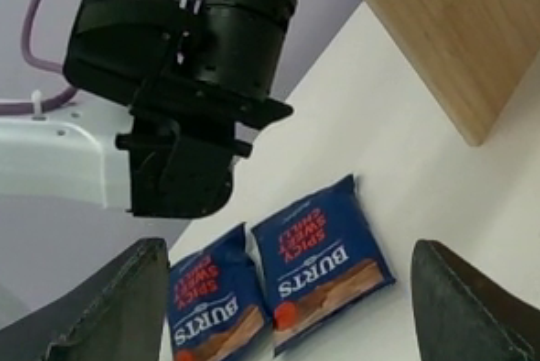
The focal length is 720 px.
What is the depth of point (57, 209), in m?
0.901
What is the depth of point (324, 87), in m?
0.995
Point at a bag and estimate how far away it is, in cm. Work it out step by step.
Position in the image: (321, 255)
Opposite edges: (265, 289), (371, 235)
Apparent size = √((371 - 265)² + (289 - 235)²) = 119 px
Actual size ≈ 12.3 cm
Distance = focal length × actual size / apparent size = 720 × 12.3 / 119 = 74.4 cm
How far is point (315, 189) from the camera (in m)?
0.841
